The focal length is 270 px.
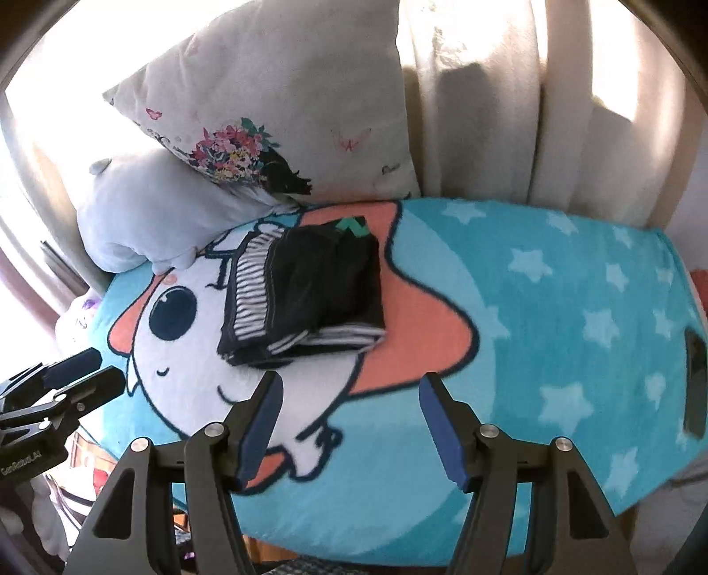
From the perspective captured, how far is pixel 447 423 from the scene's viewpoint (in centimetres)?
8.2

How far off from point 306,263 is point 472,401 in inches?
7.25

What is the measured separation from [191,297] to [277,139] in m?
0.231

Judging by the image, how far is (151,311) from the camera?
32.9 cm

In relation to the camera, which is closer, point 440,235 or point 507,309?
point 507,309

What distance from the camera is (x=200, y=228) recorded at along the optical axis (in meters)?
0.346

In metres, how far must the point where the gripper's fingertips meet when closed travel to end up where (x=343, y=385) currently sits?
0.105

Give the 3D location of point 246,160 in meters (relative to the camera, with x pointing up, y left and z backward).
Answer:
(0.160, 0.116, -0.258)

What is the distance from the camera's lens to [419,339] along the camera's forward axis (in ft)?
0.791

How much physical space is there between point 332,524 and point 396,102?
0.378 m

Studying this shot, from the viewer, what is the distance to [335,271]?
23.3 cm

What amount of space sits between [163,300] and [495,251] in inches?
17.85

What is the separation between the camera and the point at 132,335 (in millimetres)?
308

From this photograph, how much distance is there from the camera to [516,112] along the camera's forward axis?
21.5 centimetres

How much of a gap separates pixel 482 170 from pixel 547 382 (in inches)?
11.06

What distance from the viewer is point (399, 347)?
0.240 meters

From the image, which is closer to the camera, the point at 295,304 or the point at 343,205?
the point at 295,304

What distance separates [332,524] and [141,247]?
0.448m

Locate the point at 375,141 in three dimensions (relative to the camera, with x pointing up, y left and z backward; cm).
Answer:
(17.2, -2.7, -25.1)

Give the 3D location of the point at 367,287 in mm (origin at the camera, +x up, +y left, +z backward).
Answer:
(15, -15, -244)

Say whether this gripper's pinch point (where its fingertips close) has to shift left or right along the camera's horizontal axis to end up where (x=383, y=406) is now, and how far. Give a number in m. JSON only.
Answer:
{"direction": "right", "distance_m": 0.026}

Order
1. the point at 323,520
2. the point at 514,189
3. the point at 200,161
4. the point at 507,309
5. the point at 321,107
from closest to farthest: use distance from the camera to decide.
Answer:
1. the point at 323,520
2. the point at 321,107
3. the point at 507,309
4. the point at 200,161
5. the point at 514,189

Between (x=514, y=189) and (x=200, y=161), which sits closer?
(x=200, y=161)

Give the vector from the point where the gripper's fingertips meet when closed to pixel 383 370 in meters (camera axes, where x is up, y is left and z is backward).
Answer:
(-0.022, -0.028, -0.101)

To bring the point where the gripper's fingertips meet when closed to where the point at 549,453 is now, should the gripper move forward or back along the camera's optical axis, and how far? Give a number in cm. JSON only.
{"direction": "back", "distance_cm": 6.9}

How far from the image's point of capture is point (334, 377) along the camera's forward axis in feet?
0.768

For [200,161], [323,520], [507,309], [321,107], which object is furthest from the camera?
[200,161]
